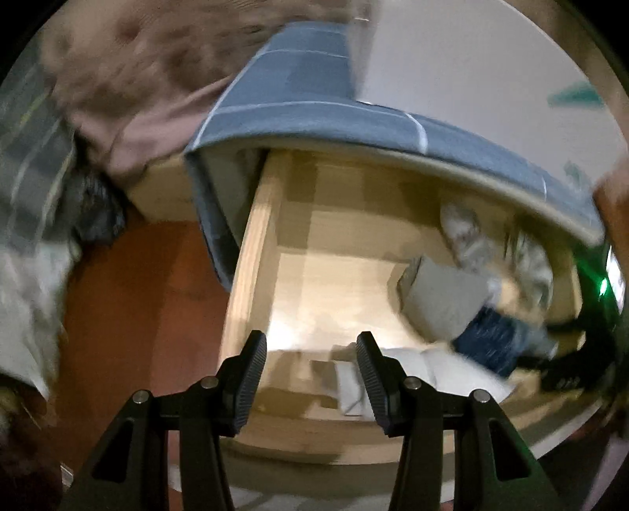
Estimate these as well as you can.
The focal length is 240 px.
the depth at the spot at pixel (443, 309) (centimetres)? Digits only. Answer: 19.0
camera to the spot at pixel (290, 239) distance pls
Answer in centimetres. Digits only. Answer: 24.4
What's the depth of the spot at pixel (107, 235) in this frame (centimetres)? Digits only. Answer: 53.4
